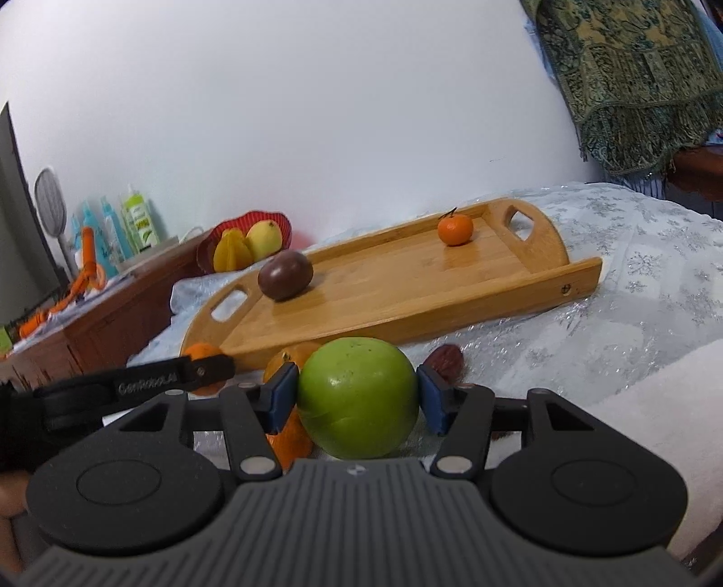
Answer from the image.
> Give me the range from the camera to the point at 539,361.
17.4 cm
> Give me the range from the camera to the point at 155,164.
80.8 cm
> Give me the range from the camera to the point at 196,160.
78.8 cm
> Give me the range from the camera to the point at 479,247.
32.7 cm
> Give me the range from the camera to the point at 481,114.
65.1 cm
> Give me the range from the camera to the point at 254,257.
63.9 cm
